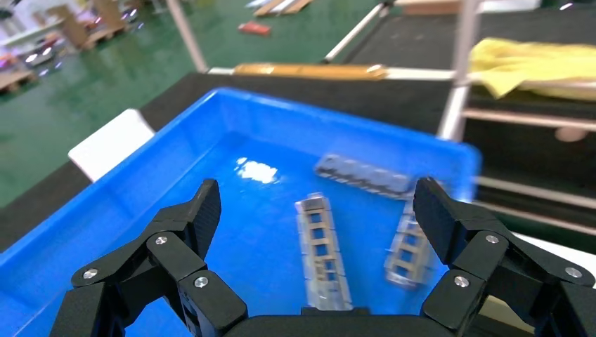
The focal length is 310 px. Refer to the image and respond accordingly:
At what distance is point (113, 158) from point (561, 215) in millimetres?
1269

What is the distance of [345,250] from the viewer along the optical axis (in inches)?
11.96

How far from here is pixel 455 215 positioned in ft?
0.396

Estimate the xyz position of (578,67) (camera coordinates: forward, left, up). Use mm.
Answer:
(794, -733, 276)

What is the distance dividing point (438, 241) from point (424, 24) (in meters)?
1.547

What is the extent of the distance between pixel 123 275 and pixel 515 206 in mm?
1246

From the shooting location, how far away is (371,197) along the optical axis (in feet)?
1.123

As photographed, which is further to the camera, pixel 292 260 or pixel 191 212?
pixel 292 260

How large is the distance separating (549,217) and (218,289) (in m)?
1.250

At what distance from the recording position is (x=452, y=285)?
3.24 inches

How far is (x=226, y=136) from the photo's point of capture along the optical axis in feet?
1.491

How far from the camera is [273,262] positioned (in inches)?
11.99

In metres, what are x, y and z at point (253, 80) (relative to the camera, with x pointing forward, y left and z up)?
(0.710, 0.105, 0.214)

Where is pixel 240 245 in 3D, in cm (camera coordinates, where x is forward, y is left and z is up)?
(32.3, 6.1, -7.7)

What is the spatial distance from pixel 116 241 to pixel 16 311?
0.095 m

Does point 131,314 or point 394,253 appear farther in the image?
point 394,253

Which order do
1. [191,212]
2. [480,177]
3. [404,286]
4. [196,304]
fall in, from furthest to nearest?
[480,177] → [404,286] → [191,212] → [196,304]

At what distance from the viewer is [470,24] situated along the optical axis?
0.489 m

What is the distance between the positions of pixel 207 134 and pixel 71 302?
14.43 inches

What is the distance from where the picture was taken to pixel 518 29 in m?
1.185

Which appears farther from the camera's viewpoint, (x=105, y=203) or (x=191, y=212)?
(x=105, y=203)

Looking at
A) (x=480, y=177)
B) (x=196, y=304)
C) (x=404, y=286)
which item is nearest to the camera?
(x=196, y=304)

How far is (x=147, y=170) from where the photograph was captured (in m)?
0.356
